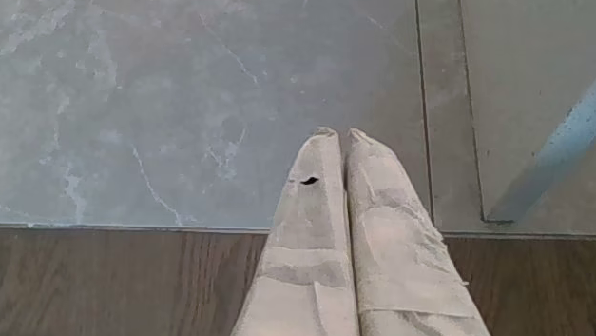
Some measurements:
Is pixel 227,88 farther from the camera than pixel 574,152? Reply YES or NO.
YES.

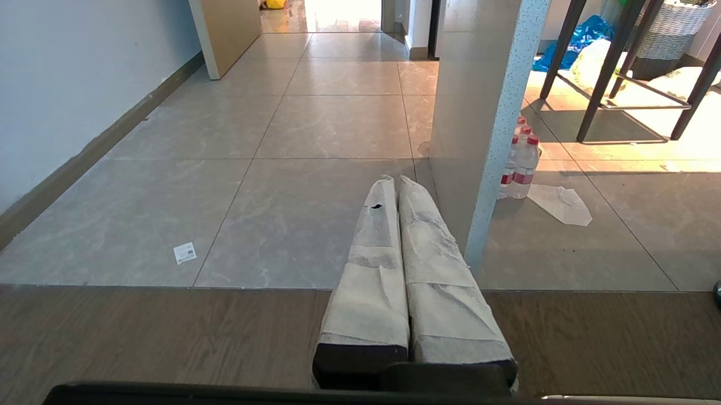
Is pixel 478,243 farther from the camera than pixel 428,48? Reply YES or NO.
NO.

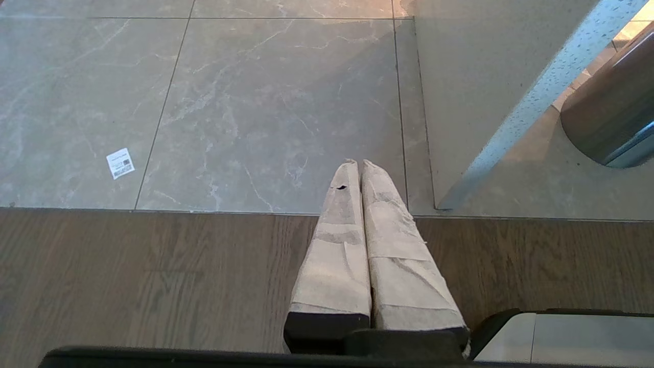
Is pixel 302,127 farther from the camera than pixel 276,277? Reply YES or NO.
YES.

